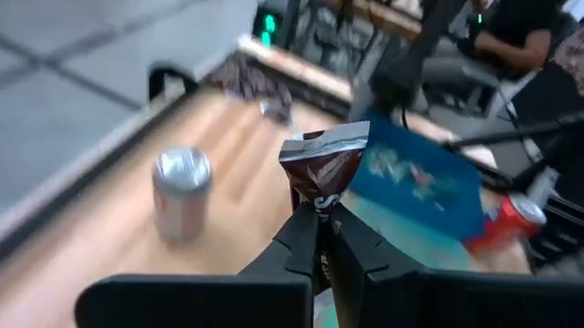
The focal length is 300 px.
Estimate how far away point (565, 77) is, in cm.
266.9
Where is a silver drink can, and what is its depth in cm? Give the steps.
Position in the image: (181, 174)
Edges: (154, 194), (208, 194)
Apparent size = 208 - 154 = 54 px
Actual size ≈ 5.6 cm
Distance from the camera = focal length · actual size / apparent size = 300 · 5.6 / 54 = 31.1 cm
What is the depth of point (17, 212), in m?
0.343
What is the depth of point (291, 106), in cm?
67.0
